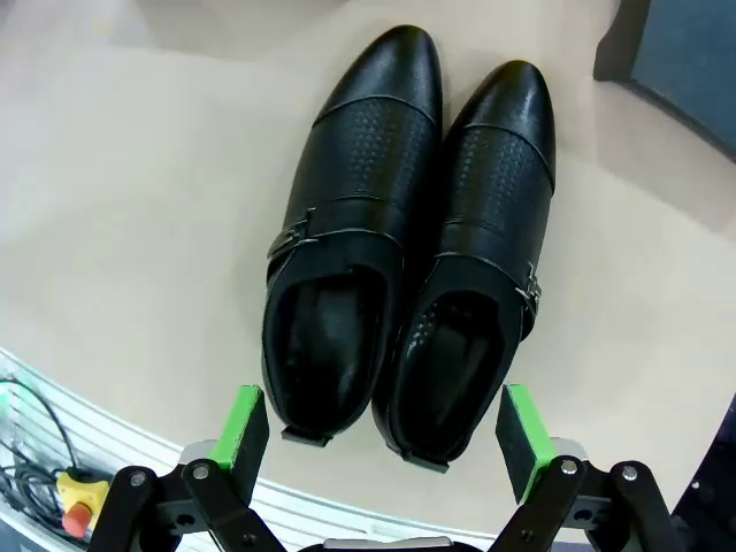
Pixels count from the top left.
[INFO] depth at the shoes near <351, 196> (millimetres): 220
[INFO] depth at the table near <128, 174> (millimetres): 292
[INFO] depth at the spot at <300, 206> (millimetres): 236
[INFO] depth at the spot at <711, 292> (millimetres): 294
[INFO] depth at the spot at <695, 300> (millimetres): 295
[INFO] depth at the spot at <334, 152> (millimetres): 237
